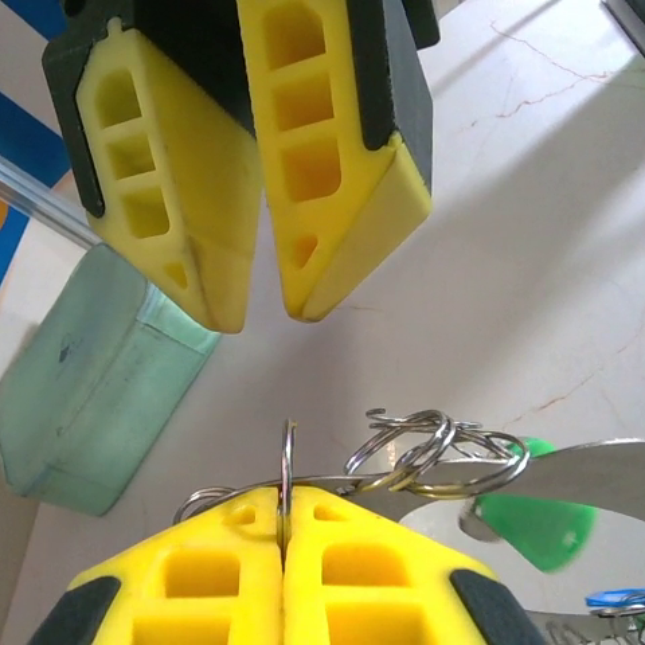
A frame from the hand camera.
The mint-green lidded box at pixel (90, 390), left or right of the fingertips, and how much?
left by 17.4 cm
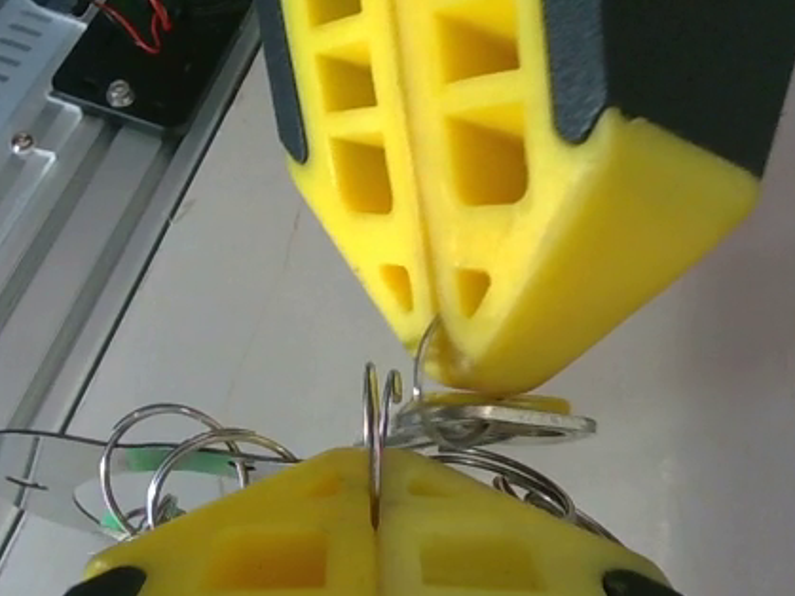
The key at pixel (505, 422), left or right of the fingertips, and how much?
right by 1.7 cm
